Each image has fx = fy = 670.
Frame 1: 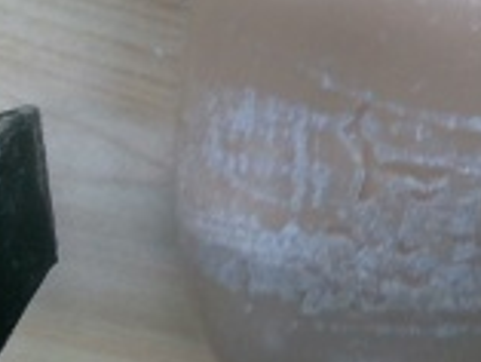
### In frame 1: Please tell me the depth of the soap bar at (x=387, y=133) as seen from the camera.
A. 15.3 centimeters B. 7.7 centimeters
B

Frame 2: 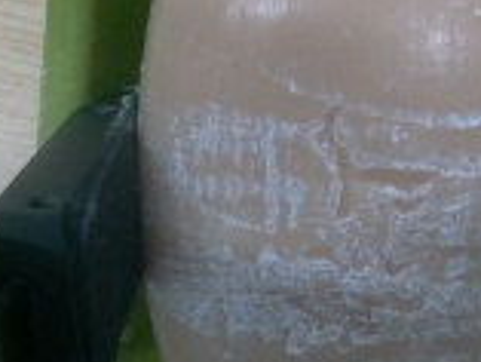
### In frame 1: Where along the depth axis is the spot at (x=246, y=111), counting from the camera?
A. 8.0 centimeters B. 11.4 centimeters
A

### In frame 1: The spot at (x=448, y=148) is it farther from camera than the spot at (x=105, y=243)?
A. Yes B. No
B

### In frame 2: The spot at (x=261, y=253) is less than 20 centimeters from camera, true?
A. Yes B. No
A

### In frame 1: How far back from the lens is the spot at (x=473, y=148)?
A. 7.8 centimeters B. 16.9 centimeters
A

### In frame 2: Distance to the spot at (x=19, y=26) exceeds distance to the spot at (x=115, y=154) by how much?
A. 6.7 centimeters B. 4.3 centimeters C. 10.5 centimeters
B

